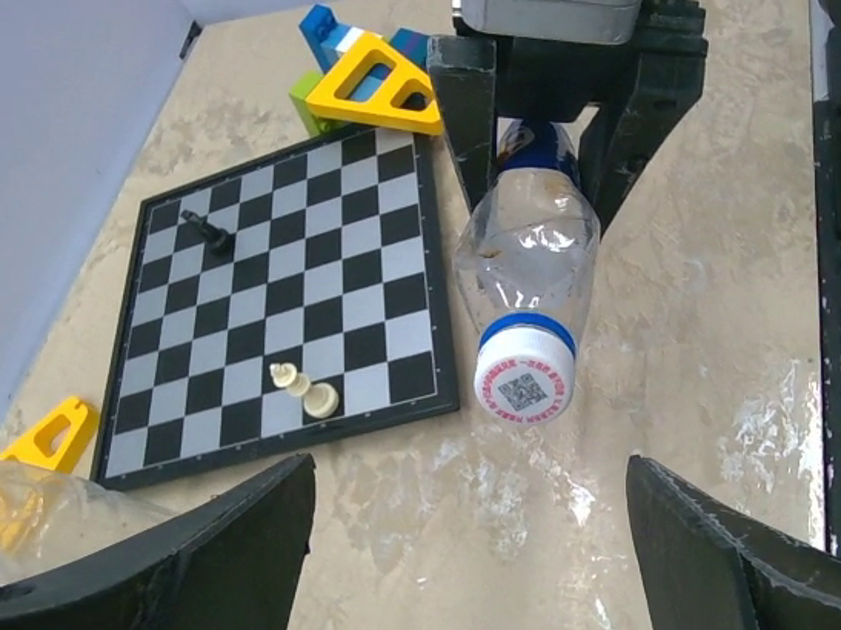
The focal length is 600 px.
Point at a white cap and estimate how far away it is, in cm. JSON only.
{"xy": [525, 369], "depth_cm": 17.0}
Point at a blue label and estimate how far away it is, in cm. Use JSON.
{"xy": [534, 145], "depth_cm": 24.6}
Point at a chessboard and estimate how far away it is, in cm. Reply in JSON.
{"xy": [329, 288], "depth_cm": 48.8}
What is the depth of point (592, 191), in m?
0.236
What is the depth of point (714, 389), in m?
0.387
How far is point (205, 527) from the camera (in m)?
0.098
